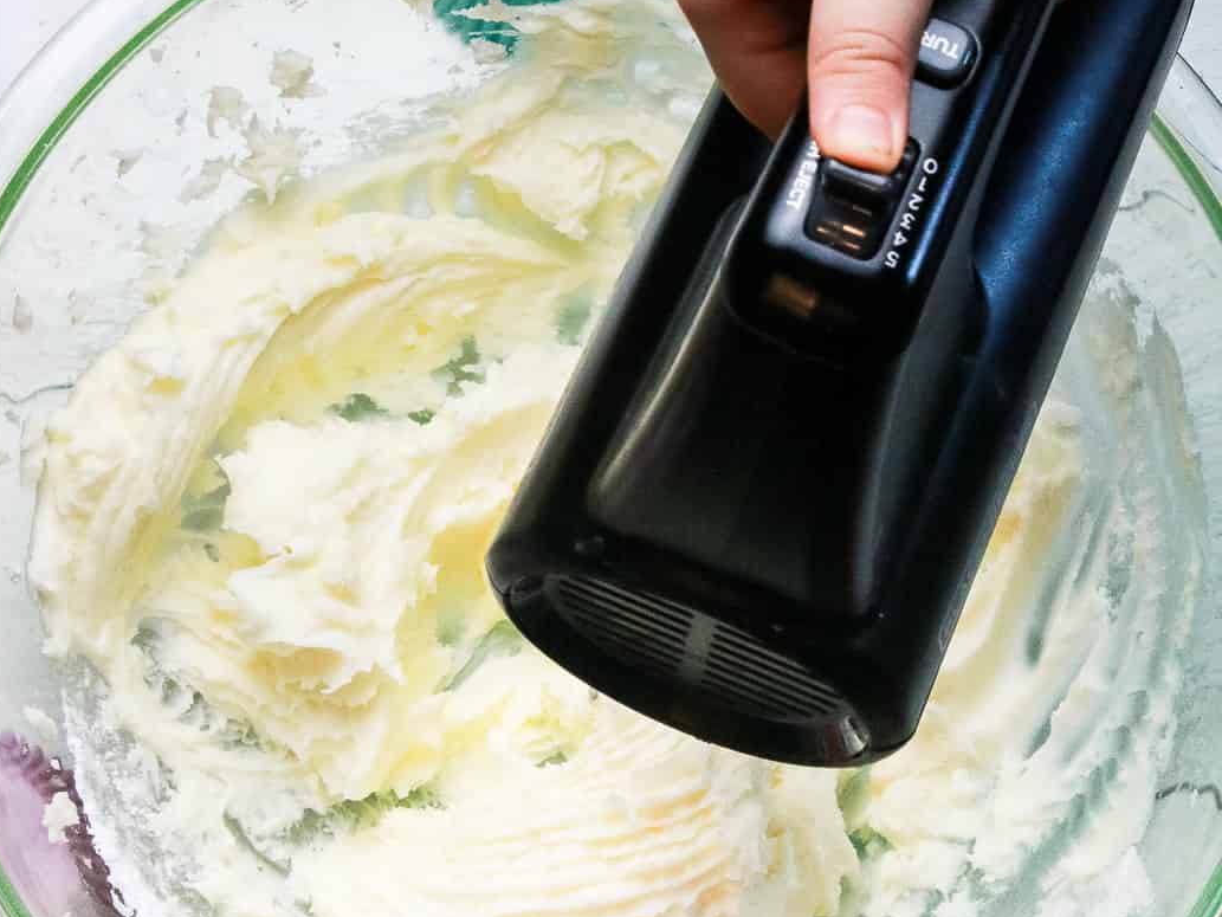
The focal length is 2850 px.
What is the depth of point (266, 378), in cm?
54.5
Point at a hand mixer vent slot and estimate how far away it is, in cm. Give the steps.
Location: (692, 650)
Endpoints: (548, 588), (848, 714)
Span in pixels = √((848 − 548)² + (714 − 588)²) = 325 px
Actual span ≈ 5.2 cm
Depth = focal length × actual span ÷ span in pixels = 2850 × 5.2 ÷ 325 = 45.6 cm
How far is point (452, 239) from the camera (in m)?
0.549
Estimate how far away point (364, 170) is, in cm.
55.1
